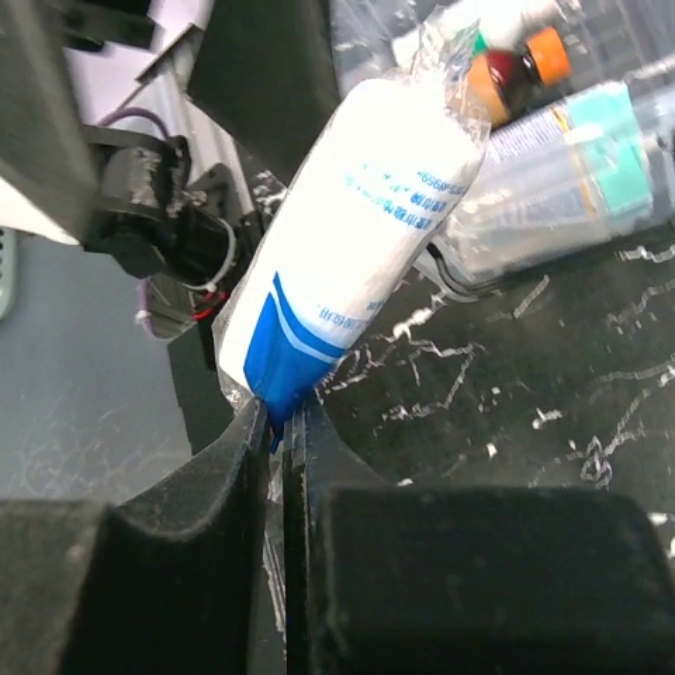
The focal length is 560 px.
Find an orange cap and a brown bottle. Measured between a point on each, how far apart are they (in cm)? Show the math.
Orange cap: pixel (544, 48), depth ≈ 32.0 cm
Brown bottle: pixel (504, 78), depth ≈ 32.8 cm
Offset across the image ≈ 2.5 cm
Depth offset = 32.8 − 32.0 = 0.8 cm
Straight-line distance = √(offset across the image² + depth offset²) = √(2.5² + 0.8²) = 2.6 cm
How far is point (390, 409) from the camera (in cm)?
35.7
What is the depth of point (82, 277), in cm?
61.7
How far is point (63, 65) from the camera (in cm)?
9.2
